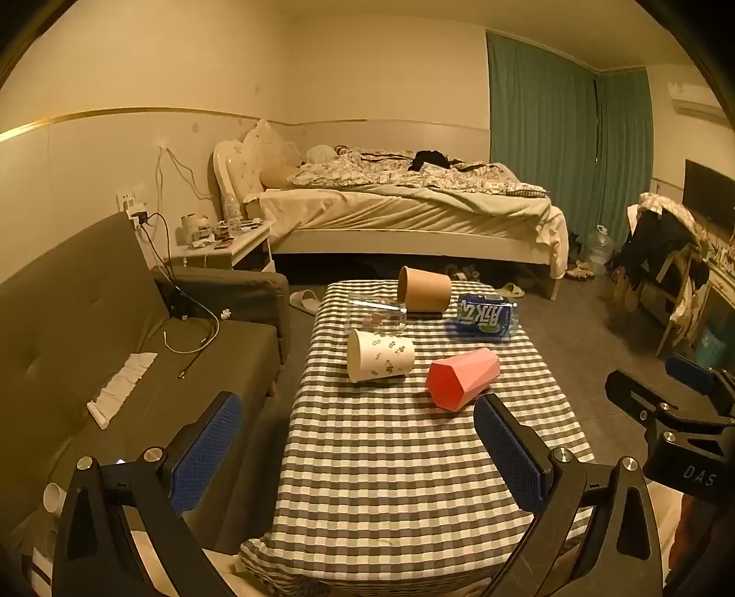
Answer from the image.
Q1. Because of the blue packet at pixel (x=491, y=316), which side of the frame is the safe lane, right or left?
[A] left [B] right
A1. [A]

Q2. Which image half, right or left, should the arm drop a lid in so it shares a side with the blue packet at pixel (x=491, y=316)?
[A] left [B] right
A2. [B]

